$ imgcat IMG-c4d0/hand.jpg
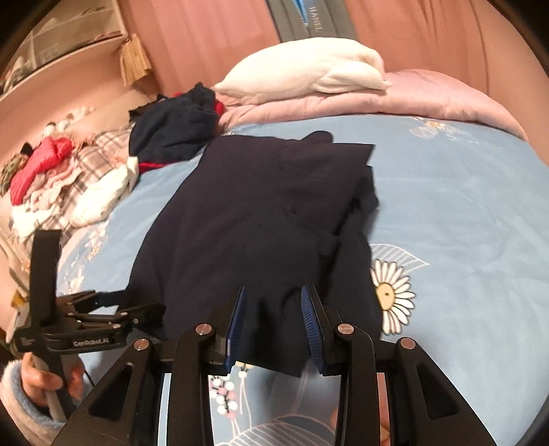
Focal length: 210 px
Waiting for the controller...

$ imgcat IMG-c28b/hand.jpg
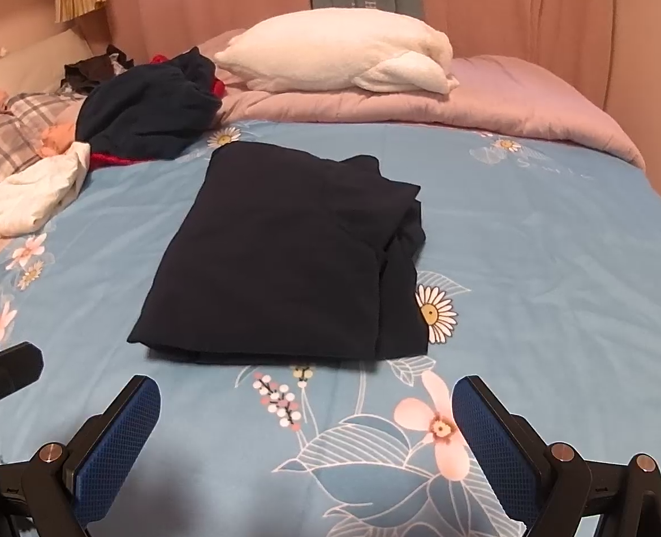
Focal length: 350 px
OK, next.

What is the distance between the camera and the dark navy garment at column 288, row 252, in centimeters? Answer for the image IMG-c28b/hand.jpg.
31.9 centimetres
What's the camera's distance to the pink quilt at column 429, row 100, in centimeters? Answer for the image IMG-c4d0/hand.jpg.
35.4 centimetres
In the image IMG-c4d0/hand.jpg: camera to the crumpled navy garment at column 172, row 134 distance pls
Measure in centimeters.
53.5 centimetres
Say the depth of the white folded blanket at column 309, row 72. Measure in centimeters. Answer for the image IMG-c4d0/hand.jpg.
43.4 centimetres
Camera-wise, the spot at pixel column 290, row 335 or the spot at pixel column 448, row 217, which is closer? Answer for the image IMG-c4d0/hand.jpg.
the spot at pixel column 290, row 335
